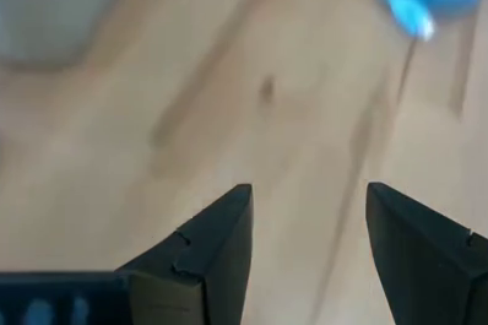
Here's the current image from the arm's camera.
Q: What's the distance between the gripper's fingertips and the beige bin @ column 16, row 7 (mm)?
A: 174 millimetres
